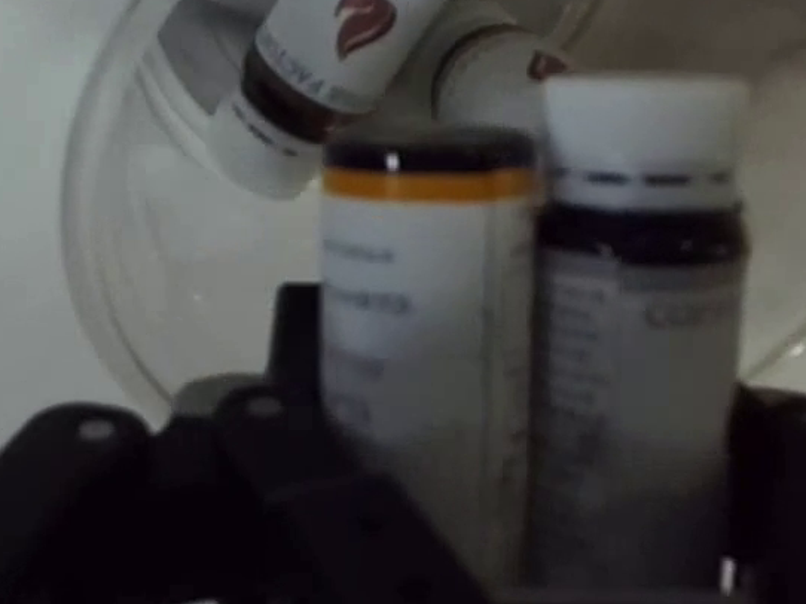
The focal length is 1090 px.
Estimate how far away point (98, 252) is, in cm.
22.8
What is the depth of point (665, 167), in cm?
12.4
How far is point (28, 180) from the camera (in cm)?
21.6
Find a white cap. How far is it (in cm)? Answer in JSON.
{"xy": [644, 128], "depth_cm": 12.4}
